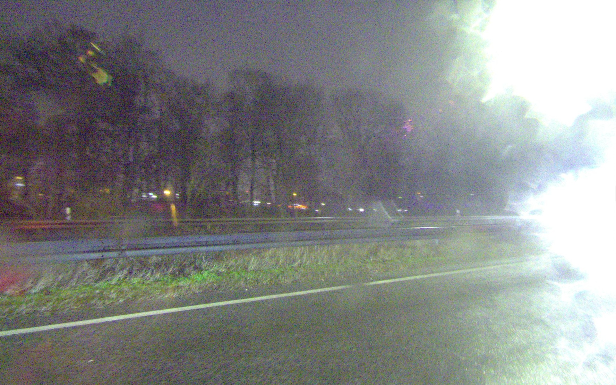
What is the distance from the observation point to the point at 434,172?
56.6m

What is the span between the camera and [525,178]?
3376 centimetres

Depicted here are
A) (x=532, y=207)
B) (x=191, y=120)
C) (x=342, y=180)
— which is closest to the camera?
(x=191, y=120)

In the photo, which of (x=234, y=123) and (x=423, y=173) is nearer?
(x=234, y=123)

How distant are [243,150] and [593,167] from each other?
18892mm

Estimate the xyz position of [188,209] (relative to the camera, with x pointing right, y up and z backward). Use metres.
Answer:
(-8.15, -0.98, -21.13)

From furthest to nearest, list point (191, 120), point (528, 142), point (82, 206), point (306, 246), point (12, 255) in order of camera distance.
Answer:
point (528, 142)
point (191, 120)
point (82, 206)
point (306, 246)
point (12, 255)

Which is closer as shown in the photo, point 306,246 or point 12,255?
point 12,255

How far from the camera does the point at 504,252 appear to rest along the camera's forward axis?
343 inches

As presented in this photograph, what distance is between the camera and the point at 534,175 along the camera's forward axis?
1331 inches

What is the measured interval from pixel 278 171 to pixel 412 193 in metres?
43.9

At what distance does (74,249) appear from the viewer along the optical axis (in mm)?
4788

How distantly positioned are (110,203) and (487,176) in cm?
5549

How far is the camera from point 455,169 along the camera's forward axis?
5918cm

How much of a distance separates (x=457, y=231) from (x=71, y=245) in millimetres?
8986

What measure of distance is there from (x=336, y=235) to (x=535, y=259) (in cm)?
510

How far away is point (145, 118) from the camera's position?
36.1 metres

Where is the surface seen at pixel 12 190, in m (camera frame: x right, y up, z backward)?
(-14.03, 0.18, -14.90)

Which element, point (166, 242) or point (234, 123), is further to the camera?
point (234, 123)

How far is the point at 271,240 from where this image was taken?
6303mm

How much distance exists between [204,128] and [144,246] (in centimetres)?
1755

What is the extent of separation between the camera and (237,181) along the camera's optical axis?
82.6 feet

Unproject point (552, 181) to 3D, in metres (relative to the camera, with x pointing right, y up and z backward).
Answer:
(11.04, 0.60, -14.39)
